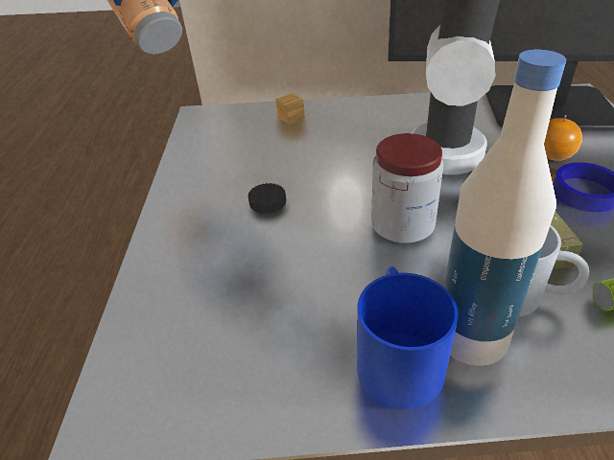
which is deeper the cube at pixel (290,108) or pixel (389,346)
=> cube at pixel (290,108)
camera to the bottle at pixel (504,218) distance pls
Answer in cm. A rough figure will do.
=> 36
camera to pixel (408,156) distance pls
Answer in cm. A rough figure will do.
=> 56
